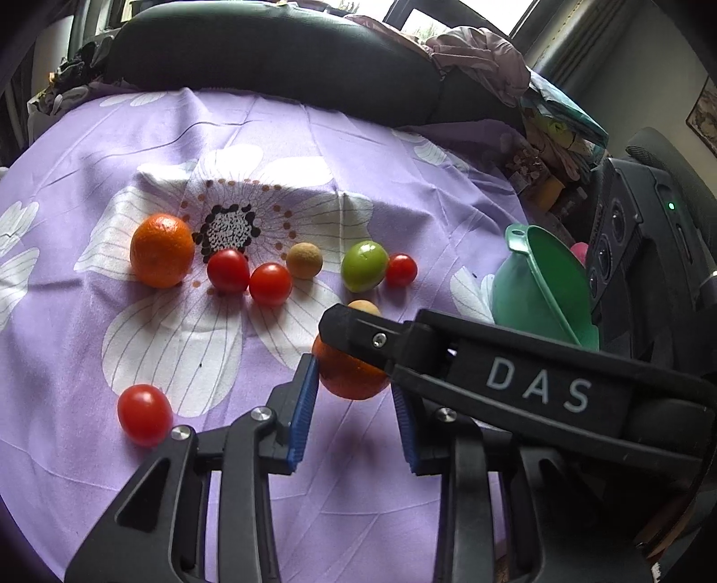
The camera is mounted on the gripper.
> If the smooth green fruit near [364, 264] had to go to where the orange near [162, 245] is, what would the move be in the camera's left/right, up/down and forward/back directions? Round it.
left 12 centimetres, up 1 centimetre, back 7 centimetres
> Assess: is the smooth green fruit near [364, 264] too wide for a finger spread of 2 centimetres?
yes
